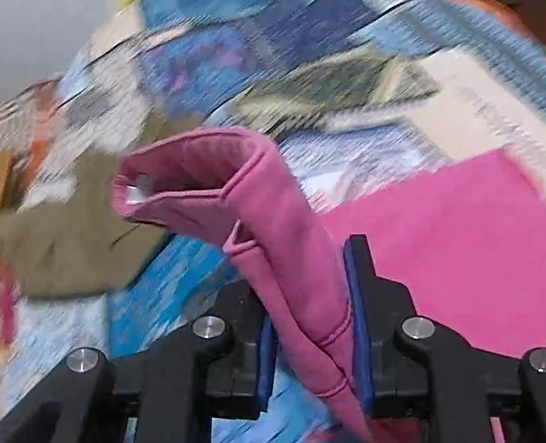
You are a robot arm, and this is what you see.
(1) Please report the distance between the lens and the bedspread at pixel x=312, y=74. I need it in mm.
Solution: Approx. 487 millimeters
(2) please estimate depth for the olive garment at pixel x=75, y=243
I need it in mm.
Solution: Approx. 461 millimeters
(3) Give the range difference of the surface at x=37, y=149 relative to the surface at x=202, y=80. I need it in mm.
Solution: Approx. 174 millimeters
(4) depth of the pink pants at pixel x=475, y=249
I need it in mm.
Solution: Approx. 262 millimeters
(5) Is the surface at x=353, y=305 in excess of 200 millimeters from the lens?
Solution: No
(6) For this image, determine the depth of the surface at x=51, y=195. I need it in mm.
Solution: Approx. 533 millimeters
(7) what depth is the surface at x=11, y=356 at
I need it in mm.
Solution: Approx. 351 millimeters
(8) I want to know how far the surface at x=191, y=340 is from the camera. I need it in mm.
Solution: Approx. 80 millimeters
